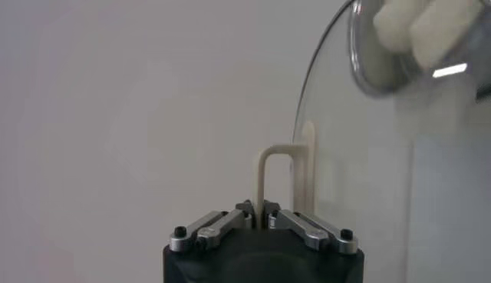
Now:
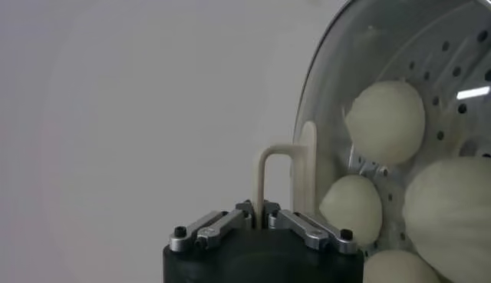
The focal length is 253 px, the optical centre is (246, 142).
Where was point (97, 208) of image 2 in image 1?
[163, 88]
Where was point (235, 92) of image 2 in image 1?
out of view
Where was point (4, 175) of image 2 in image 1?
[89, 59]
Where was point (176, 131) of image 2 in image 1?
[231, 22]
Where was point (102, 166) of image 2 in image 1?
[167, 52]
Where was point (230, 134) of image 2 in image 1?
[280, 24]
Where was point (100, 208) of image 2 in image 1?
[165, 88]
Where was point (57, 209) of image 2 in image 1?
[130, 89]
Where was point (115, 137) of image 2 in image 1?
[179, 27]
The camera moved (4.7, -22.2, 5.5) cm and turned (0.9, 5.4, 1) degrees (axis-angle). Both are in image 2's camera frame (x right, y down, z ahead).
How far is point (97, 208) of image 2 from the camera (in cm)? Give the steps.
Same point in image 1: (163, 88)
Lens distortion: small
Corrected for the turn = (163, 88) rotated by (-0.9, -5.4, -1) degrees = (135, 92)
Parallax in y = 92 - 208 = -116 px
Pixels from centre = 92 - 142 = -50 px
Depth = (focal length * move down - pixels from centre * move ahead) / parallax = (253 * (-22.2) - (-50) * 5.5) / (-116) = (-5616.6 - (-275)) / (-116) = -5341.6 / (-116) = 46.0 cm
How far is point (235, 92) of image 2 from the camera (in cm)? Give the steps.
Same point in image 1: out of view, so can't triangulate
Estimated depth: about 48.2 cm
